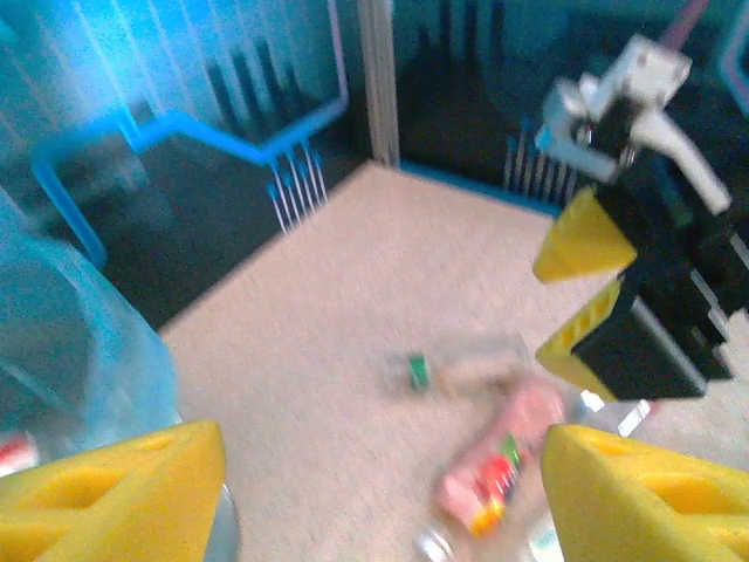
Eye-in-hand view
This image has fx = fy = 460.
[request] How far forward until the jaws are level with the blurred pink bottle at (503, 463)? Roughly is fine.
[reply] The blurred pink bottle at (503, 463): 0.23 m.
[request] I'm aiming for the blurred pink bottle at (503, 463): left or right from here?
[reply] Right, no doubt.
